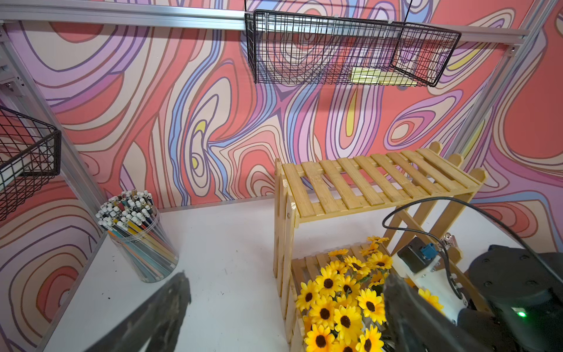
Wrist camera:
pixel (463, 57) distance from lens:
22.7 inches
pixel (151, 259) distance from lens:
15.8 inches
pixel (252, 79) distance from lens:
19.1 inches
pixel (331, 95) distance from lens:
22.0 inches
pixel (108, 272) distance from lens:
17.5 inches
pixel (318, 299) distance from lens:
9.9 inches
pixel (241, 282) distance from lens:
17.3 inches
straight-line distance pixel (252, 79) to pixel (463, 57):
24.5 inches
